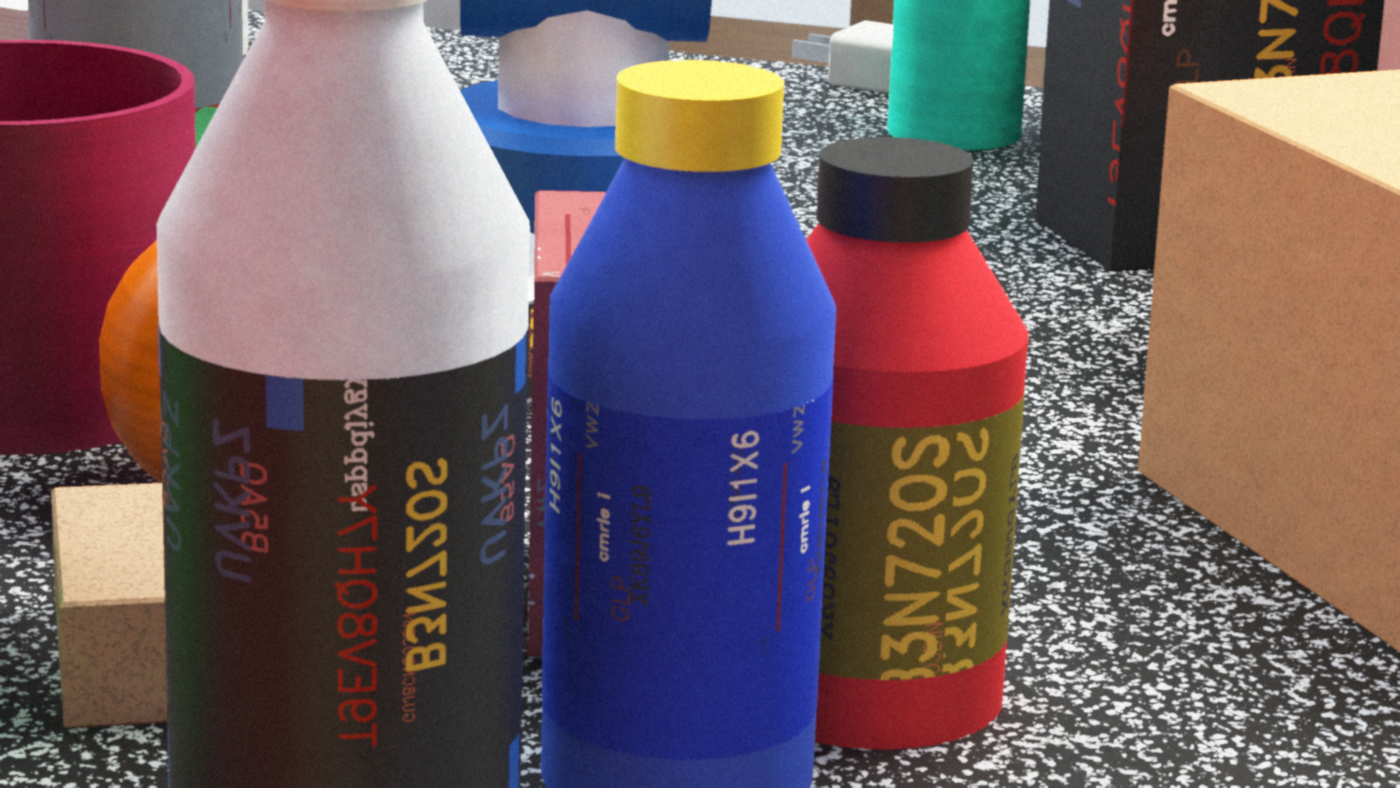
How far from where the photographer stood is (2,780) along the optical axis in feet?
2.010

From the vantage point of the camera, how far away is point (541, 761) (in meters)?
0.621

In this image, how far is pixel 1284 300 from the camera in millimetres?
722

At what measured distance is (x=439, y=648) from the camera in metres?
0.543

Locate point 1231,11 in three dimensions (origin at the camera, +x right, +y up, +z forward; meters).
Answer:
(0.154, 0.111, 0.939)

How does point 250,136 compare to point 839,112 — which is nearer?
point 250,136

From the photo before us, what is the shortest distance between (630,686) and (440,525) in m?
0.072

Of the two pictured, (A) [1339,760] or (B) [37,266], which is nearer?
(A) [1339,760]

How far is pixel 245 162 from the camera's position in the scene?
523 millimetres

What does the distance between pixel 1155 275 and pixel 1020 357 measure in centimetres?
15.5

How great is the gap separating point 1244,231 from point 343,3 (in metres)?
0.284

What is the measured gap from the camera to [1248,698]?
0.668 m

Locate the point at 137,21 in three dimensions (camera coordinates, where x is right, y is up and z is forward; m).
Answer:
(-0.178, 0.118, 1.025)

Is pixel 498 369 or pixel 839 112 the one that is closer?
pixel 498 369

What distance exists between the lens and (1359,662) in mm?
687

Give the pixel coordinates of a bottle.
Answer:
[914,450]

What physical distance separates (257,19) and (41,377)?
483mm

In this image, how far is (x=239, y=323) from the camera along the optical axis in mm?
522
